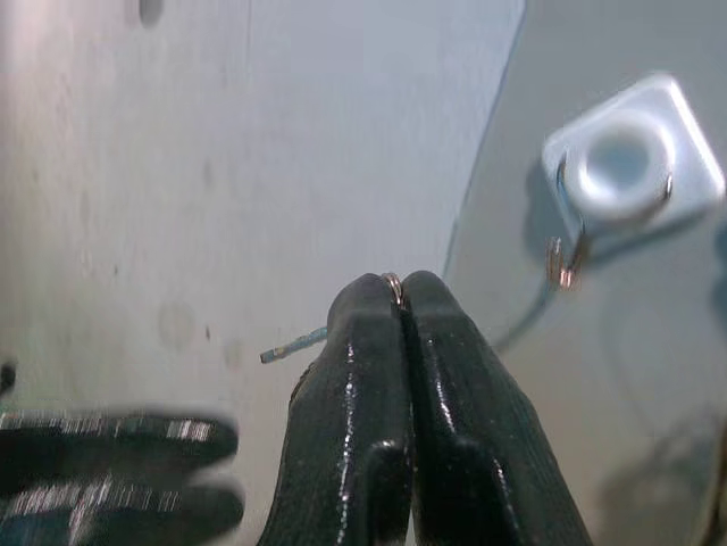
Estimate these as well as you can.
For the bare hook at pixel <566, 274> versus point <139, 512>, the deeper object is the bare hook at pixel <566, 274>.
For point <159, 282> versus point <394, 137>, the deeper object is point <159, 282>.
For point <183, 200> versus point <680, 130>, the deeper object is point <183, 200>.
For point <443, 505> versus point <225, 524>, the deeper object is point <225, 524>.
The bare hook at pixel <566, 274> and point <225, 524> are 13 centimetres apart.
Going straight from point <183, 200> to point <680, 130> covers 34 centimetres.
